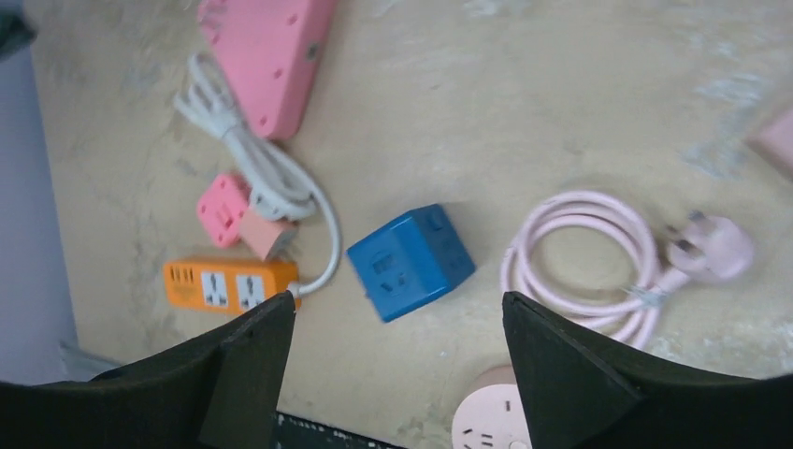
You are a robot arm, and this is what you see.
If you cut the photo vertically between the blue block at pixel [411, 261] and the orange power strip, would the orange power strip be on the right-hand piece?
no
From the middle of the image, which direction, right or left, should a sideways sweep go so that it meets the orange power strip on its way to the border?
left
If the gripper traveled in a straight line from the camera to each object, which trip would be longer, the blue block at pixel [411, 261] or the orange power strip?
the orange power strip
